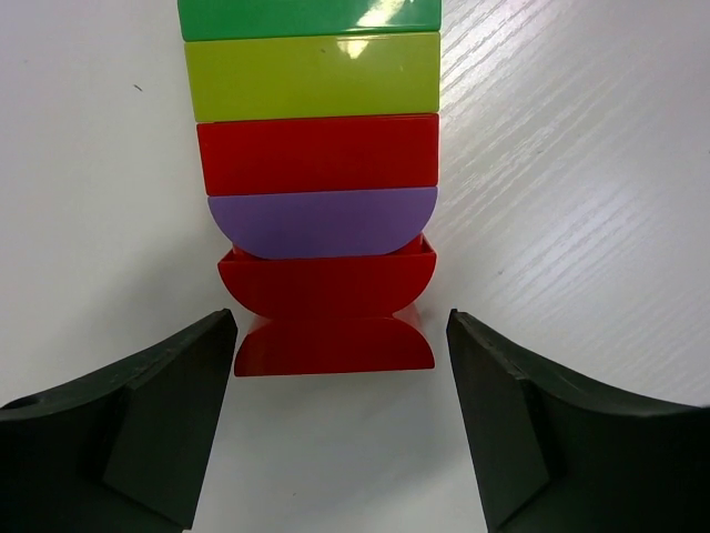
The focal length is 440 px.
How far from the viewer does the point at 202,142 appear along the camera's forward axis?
113mm

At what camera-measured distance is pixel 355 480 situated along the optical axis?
7.11 inches

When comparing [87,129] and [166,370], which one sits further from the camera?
[87,129]

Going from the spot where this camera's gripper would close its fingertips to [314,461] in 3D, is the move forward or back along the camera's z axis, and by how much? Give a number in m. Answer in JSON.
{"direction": "forward", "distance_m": 0.029}

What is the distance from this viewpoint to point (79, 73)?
14.4 cm

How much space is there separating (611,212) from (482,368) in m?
0.090

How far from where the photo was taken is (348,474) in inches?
7.09

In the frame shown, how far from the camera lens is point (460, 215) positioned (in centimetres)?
15.6

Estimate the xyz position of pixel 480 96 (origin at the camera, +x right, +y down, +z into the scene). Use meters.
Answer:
(0.041, -0.058, 0.147)

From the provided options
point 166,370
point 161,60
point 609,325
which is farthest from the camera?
point 609,325

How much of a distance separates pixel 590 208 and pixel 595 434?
12.0 centimetres

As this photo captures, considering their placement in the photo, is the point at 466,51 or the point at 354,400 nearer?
the point at 466,51

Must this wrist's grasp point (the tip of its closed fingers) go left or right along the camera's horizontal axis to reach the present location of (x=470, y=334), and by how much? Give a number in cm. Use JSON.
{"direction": "right", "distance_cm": 3.8}

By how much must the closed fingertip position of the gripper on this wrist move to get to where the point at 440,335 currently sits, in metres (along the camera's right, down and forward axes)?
(0.038, 0.008, 0.017)

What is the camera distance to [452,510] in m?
0.185

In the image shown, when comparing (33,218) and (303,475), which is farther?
(303,475)

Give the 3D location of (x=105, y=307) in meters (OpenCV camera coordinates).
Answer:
(-0.096, 0.015, 0.163)

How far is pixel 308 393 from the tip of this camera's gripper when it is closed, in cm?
4.1

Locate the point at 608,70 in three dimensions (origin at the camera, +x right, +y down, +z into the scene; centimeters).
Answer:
(8.4, -6.7, 14.6)

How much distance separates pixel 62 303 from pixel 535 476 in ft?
0.553

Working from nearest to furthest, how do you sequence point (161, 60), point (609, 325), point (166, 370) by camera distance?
point (166, 370)
point (161, 60)
point (609, 325)

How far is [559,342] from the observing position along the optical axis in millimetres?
168

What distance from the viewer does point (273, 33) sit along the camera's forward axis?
0.105 metres

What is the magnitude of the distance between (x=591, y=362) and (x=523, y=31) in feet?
0.408

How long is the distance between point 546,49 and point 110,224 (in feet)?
0.536

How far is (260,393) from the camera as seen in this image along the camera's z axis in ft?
0.562

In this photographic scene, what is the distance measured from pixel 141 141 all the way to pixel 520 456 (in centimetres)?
14.9
